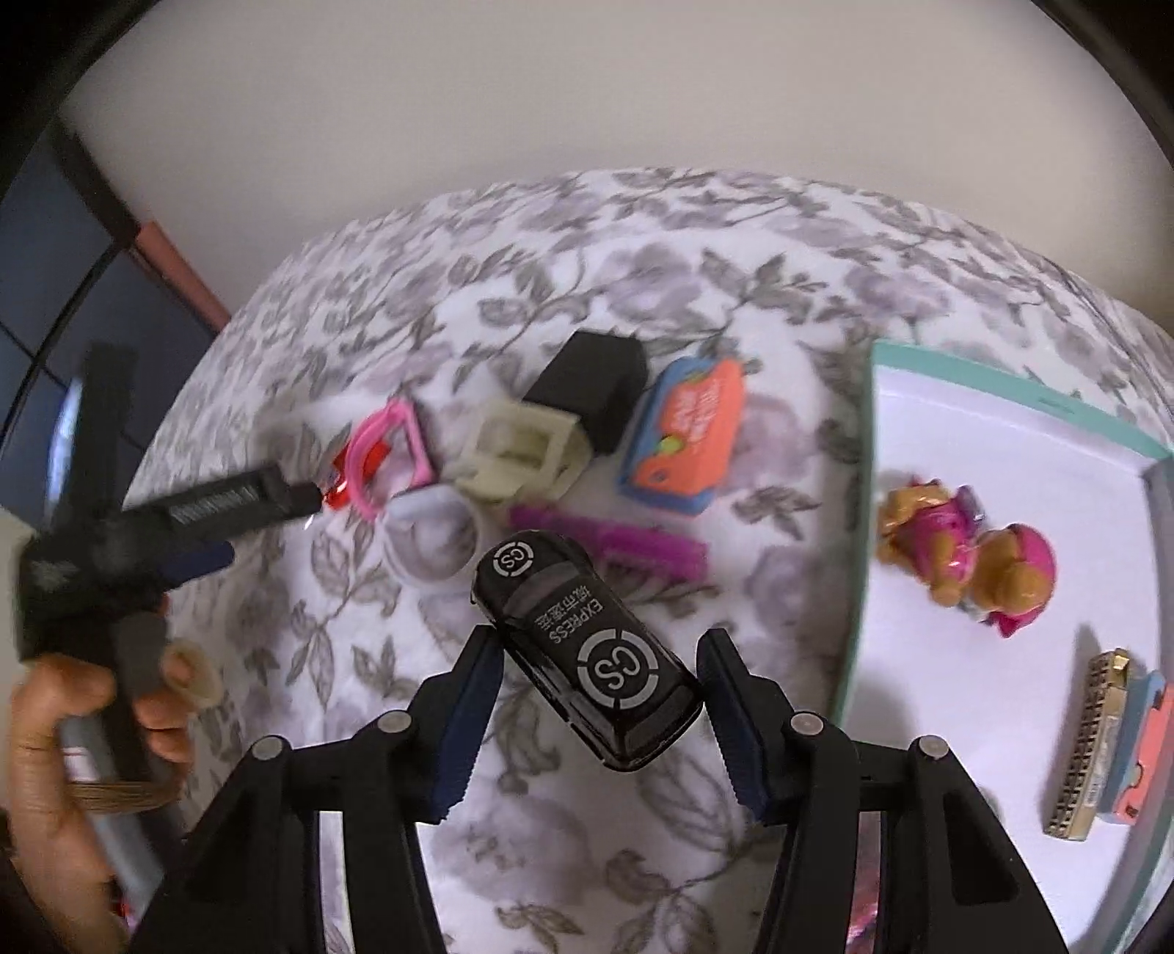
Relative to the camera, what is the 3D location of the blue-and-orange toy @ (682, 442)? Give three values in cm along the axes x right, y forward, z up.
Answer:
(3.5, 17.7, 3.0)
